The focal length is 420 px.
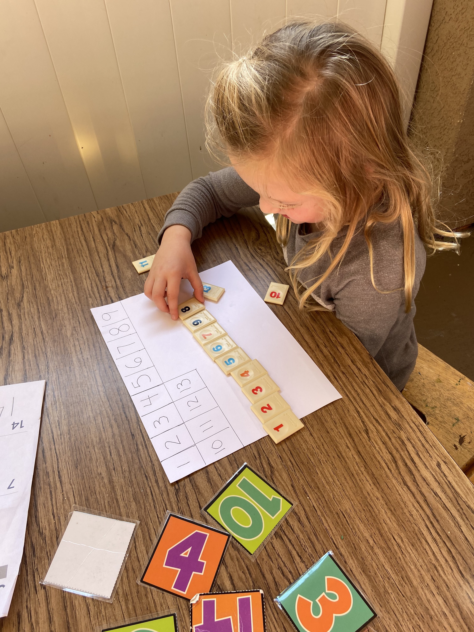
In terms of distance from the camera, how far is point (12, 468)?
50cm

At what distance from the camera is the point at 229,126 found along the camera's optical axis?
59cm

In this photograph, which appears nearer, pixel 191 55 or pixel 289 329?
pixel 289 329

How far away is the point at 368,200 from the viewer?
1.96 ft

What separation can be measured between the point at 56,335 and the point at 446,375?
74 cm

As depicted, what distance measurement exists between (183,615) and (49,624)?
125 mm

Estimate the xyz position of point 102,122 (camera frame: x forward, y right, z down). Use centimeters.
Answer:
(108, -35, -50)

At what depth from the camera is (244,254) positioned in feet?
2.53

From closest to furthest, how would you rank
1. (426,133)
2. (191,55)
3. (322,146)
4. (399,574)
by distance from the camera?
(399,574), (322,146), (191,55), (426,133)

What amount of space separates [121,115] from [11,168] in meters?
0.31

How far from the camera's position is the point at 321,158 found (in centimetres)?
55

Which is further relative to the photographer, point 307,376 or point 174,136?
point 174,136

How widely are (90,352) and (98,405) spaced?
0.10 metres

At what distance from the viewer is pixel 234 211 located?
850mm

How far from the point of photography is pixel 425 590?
15.7 inches

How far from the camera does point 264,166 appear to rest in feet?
1.93

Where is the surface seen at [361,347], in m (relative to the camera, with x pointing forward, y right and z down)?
(0.61, 0.18, 0.05)

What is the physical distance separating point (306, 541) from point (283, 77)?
0.54 metres

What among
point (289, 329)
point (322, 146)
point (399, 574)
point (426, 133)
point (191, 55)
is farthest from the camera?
point (426, 133)

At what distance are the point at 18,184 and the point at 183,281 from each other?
654 mm

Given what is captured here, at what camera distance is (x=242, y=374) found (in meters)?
0.58

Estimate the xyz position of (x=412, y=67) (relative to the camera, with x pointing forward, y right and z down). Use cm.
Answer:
(137, 57, -81)

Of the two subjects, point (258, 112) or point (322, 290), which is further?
point (322, 290)
